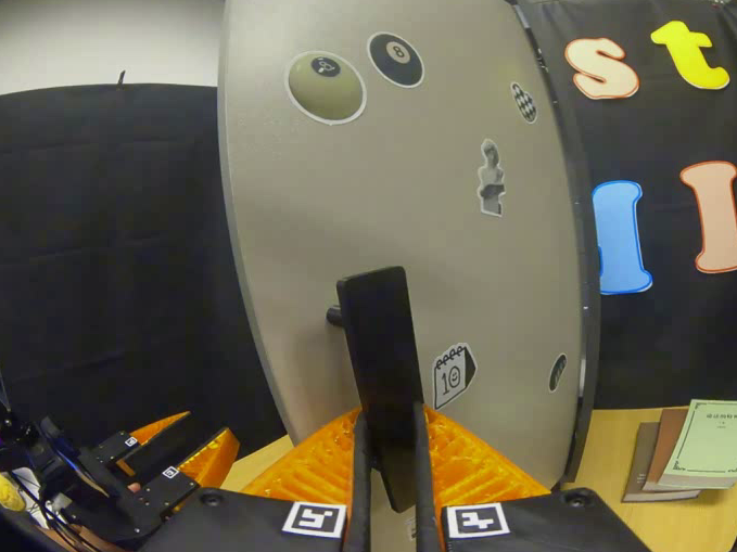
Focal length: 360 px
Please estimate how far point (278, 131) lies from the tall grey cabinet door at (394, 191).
66mm
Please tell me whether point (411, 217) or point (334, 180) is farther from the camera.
point (411, 217)
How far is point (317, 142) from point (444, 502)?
159mm
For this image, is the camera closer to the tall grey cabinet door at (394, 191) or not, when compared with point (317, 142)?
no
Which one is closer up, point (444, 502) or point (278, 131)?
point (444, 502)
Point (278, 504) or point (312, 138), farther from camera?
point (312, 138)
